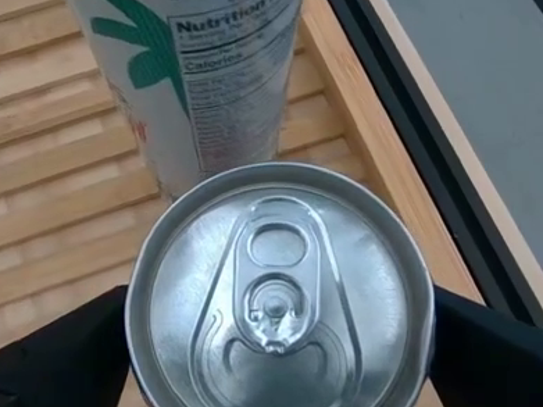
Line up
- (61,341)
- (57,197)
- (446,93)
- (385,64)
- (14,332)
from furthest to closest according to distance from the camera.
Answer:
1. (446,93)
2. (385,64)
3. (57,197)
4. (14,332)
5. (61,341)

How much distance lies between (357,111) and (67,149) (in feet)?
0.48

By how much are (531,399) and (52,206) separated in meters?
0.21

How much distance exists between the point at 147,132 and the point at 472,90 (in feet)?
3.99

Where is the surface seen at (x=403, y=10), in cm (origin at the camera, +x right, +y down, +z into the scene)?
(35.1, -51.7, 126.5)

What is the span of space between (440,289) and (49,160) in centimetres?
19.7

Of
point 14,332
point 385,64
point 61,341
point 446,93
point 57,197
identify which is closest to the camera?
point 61,341

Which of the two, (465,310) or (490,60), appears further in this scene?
(490,60)

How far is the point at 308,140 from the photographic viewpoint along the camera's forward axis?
234 millimetres

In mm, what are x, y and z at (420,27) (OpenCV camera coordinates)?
(390, -466, 1251)

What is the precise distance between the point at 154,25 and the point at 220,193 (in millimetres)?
36

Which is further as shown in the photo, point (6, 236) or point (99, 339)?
point (6, 236)

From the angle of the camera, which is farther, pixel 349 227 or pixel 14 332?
pixel 14 332

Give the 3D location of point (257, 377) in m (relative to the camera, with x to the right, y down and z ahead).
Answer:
(-0.002, 0.030, 0.077)

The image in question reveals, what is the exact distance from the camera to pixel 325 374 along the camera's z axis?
3.09 inches

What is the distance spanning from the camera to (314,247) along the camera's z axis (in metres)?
0.09

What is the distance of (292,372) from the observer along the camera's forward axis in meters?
0.08

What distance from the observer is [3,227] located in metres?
0.21

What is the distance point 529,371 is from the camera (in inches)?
2.82

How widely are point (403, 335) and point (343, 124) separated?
6.49 inches

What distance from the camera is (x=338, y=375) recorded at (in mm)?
79

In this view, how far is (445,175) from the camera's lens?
223mm

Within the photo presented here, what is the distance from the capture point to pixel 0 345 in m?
0.19
